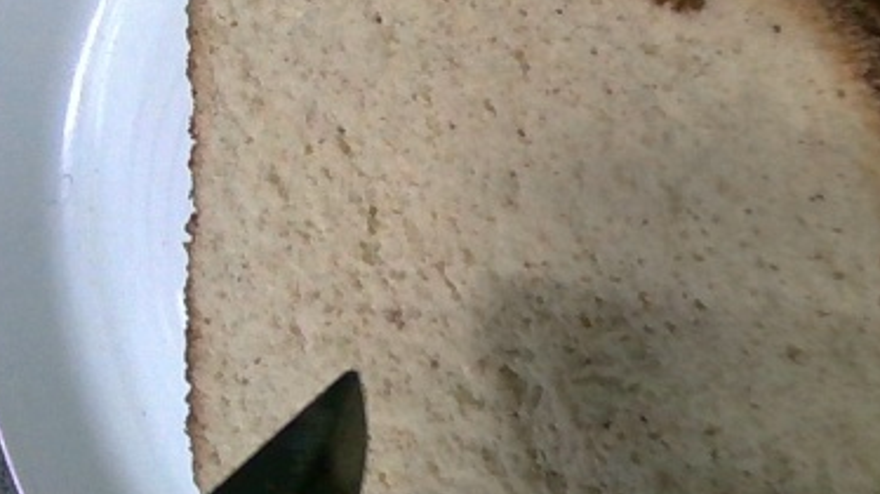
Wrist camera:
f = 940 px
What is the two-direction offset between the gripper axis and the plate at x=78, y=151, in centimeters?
Left by 11.7cm, down by 2.6cm.
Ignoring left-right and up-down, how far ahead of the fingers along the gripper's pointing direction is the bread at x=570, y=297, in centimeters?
1.1cm.
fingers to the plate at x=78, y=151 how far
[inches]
6.3in.
